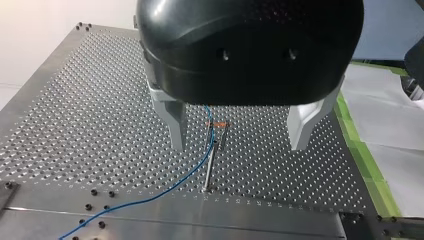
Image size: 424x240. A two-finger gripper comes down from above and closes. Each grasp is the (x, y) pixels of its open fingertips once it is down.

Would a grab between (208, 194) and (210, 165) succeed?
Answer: No

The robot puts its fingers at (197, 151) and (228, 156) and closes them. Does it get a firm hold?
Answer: Yes

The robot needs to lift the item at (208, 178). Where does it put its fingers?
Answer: [[203, 153], [222, 155]]

